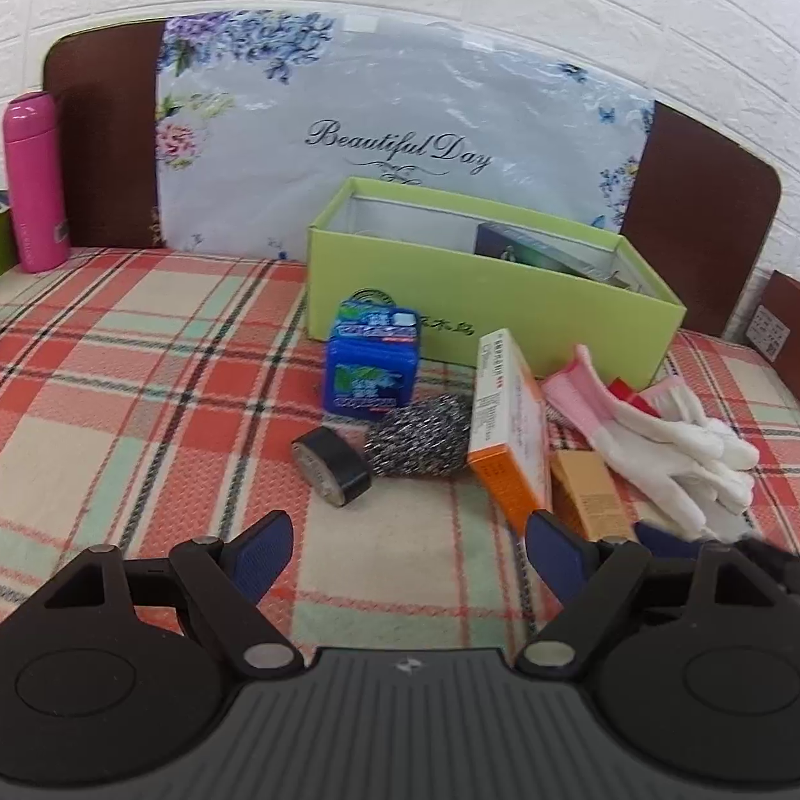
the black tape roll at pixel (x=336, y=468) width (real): 4.3 cm
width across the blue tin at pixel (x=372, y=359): 5.3 cm
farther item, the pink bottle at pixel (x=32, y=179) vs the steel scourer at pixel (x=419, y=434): the pink bottle
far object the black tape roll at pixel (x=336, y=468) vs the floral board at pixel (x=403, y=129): the floral board
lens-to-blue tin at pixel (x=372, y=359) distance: 26.7 cm
